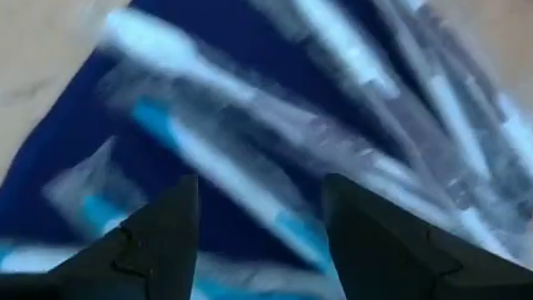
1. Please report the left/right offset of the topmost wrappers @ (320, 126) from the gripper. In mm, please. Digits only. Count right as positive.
+26
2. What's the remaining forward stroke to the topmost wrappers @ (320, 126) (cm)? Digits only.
4.3
